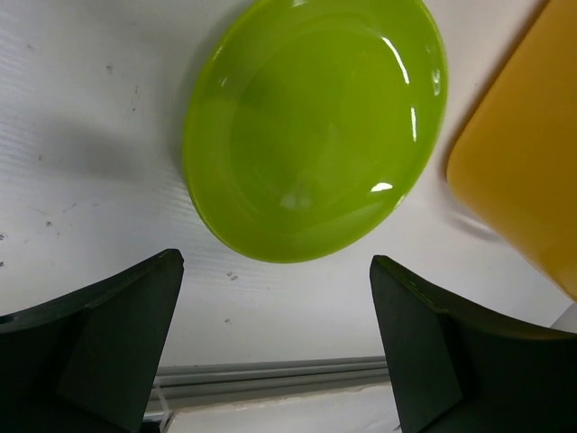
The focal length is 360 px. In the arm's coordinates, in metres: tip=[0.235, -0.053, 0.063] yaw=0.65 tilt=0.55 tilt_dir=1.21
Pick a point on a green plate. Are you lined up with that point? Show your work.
Green plate: at (317, 105)
Where the gripper would land: (235, 206)
Error right in the picture ~ 0.047 m
Error up in the picture ~ 0.046 m
Picture right, in the arm's axes = (cos(yaw), sin(yaw)) = (cos(0.65), sin(0.65)) = (0.796, 0.605)
Picture up, in the arm's axes = (-sin(yaw), cos(yaw)) = (-0.605, 0.796)
Move = error right * picture right + error up * picture up = 0.047 * (0.796, 0.605) + 0.046 * (-0.605, 0.796) = (0.010, 0.065) m
Goal = tip + move = (0.235, -0.053) + (0.010, 0.065) = (0.245, 0.012) m
Distance to move = sqrt(0.010**2 + 0.065**2) = 0.066 m
Lined up (within 0.02 m)? 0.066 >= 0.02, so no
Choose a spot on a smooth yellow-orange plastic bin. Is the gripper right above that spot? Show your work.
Smooth yellow-orange plastic bin: at (511, 171)
Where the gripper would land: (235, 206)
Error right in the picture ~ 0.152 m
Error up in the picture ~ 0.006 m
Picture right, in the arm's axes = (cos(yaw), sin(yaw)) = (cos(0.65), sin(0.65)) = (0.796, 0.605)
Picture up, in the arm's axes = (-sin(yaw), cos(yaw)) = (-0.605, 0.796)
Move = error right * picture right + error up * picture up = 0.152 * (0.796, 0.605) + 0.006 * (-0.605, 0.796) = (0.117, 0.097) m
Goal = tip + move = (0.235, -0.053) + (0.117, 0.097) = (0.352, 0.044) m
Distance to move = sqrt(0.117**2 + 0.097**2) = 0.152 m
Lined up (within 0.02 m)? 0.152 >= 0.02, so no
